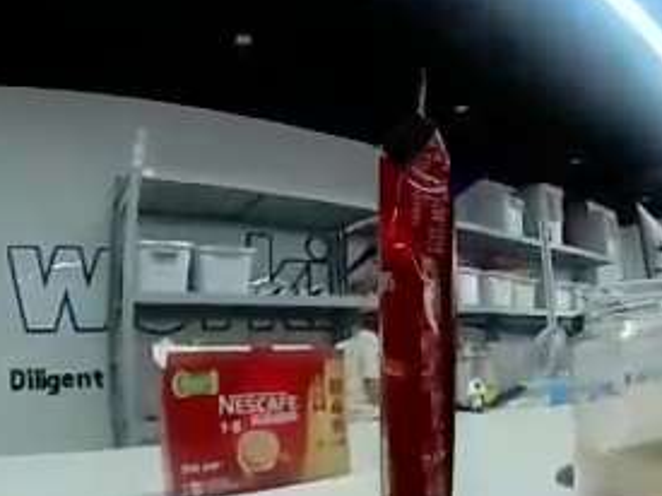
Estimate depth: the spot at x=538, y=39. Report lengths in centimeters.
274.7 centimeters
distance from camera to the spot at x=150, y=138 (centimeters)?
291.1 centimeters
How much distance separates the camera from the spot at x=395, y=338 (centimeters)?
8.2 centimeters
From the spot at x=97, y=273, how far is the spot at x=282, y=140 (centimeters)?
150.4 centimeters
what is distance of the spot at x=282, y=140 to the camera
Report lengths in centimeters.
341.4 centimeters
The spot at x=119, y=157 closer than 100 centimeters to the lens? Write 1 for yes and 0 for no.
0
